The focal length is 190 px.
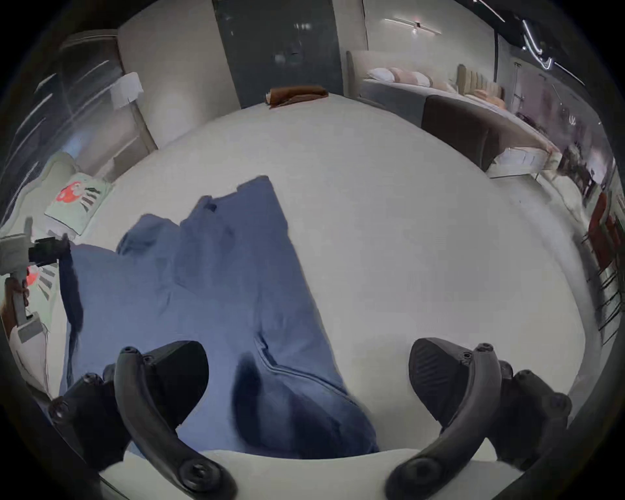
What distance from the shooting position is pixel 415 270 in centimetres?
15.0

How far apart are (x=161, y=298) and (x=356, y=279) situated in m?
0.211

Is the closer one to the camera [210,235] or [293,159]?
[210,235]

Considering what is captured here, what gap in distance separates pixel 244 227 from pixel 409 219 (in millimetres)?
178

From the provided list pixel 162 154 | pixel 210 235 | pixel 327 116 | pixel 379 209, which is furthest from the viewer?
pixel 162 154

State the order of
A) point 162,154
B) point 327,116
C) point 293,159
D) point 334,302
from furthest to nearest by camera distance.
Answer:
point 162,154 > point 327,116 > point 293,159 > point 334,302

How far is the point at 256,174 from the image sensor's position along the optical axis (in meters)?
0.278

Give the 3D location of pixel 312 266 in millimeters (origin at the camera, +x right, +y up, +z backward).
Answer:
(0, -14, -166)

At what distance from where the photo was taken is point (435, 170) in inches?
9.41

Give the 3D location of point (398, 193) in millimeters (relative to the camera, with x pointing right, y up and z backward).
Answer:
(108, 72, -212)

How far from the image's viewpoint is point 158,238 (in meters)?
0.218

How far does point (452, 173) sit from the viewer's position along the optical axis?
9.17 inches

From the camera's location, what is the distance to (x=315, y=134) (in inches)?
14.05

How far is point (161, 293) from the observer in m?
0.164

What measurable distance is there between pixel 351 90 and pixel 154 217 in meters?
2.990

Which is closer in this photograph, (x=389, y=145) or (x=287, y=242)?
(x=287, y=242)

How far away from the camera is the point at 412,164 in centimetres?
25.1

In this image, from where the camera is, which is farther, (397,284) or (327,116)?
(327,116)

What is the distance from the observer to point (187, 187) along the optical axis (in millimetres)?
305

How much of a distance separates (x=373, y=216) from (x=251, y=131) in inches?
18.61

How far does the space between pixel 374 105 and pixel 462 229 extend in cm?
240.1

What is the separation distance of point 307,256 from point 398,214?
4.42 inches

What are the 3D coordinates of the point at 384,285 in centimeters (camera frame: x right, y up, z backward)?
(6.0, -2.9, -14.6)
